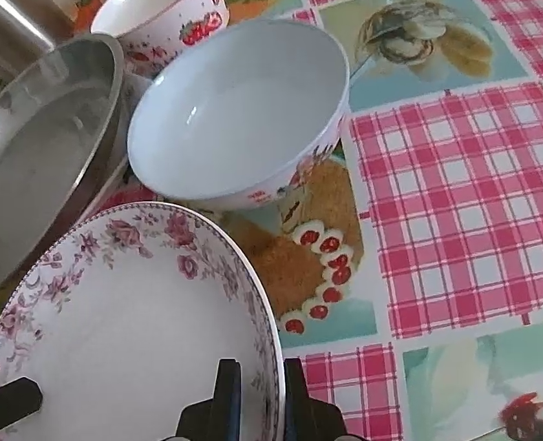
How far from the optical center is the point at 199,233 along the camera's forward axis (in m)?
0.150

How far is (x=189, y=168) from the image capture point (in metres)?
0.202

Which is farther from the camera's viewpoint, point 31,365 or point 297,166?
point 31,365

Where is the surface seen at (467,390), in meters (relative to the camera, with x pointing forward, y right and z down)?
(0.137, 0.081, 0.067)

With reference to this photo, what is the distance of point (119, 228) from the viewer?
0.568ft

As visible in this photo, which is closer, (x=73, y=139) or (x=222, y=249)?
(x=222, y=249)

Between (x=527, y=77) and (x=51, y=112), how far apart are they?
35.0 cm

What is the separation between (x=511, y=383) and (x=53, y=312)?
22.2cm

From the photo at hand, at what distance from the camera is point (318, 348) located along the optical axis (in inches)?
6.62

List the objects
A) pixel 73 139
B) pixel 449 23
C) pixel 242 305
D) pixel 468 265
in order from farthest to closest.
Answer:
pixel 73 139 → pixel 449 23 → pixel 468 265 → pixel 242 305

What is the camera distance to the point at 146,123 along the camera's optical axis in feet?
0.665

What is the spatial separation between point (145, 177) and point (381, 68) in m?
0.153

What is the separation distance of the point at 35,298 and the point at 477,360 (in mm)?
217

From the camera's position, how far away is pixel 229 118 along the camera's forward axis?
0.213 m

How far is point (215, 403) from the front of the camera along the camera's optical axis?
9.0cm

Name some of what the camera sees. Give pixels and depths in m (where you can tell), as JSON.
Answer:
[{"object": "floral plate", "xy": [127, 329], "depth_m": 0.164}, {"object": "pale blue bowl", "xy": [236, 110], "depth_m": 0.214}, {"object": "strawberry-print bowl", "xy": [165, 0]}]

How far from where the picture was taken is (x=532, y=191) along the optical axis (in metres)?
0.162

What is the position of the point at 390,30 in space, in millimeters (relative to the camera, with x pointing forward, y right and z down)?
(237, 80, -129)
